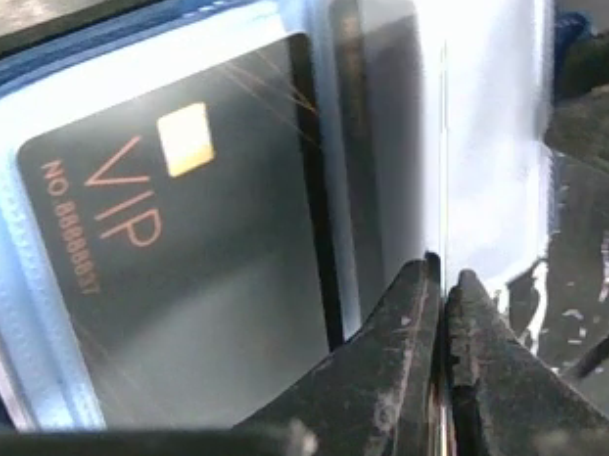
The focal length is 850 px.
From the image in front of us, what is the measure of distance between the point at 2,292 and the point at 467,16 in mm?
93

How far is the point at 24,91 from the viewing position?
0.131m

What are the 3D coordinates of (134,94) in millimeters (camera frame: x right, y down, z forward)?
(-25, -20, 134)

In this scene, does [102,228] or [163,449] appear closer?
[163,449]

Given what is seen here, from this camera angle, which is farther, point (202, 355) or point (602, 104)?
point (602, 104)

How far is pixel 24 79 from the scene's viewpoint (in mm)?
132

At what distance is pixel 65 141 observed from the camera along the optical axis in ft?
0.440

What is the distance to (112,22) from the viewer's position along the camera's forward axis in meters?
0.139

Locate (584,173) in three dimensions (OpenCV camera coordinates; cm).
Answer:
(8.9, -1.7, 25.7)

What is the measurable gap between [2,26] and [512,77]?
9.8cm

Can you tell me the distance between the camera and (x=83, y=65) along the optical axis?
13.4cm

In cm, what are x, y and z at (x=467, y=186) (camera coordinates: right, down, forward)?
(3.4, -0.9, 17.5)

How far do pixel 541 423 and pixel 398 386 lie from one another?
0.057ft

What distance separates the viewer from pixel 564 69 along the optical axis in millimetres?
210

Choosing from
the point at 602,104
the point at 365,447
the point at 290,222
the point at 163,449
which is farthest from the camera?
the point at 602,104

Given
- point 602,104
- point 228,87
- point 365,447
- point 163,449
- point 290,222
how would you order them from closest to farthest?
1. point 163,449
2. point 365,447
3. point 228,87
4. point 290,222
5. point 602,104

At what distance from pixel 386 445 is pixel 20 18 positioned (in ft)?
0.294

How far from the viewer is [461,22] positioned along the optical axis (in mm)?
157

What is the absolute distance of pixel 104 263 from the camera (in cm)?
14.6

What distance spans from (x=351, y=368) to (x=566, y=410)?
26 millimetres

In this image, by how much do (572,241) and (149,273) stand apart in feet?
0.541

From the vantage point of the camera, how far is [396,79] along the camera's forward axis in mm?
155

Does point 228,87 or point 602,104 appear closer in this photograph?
point 228,87
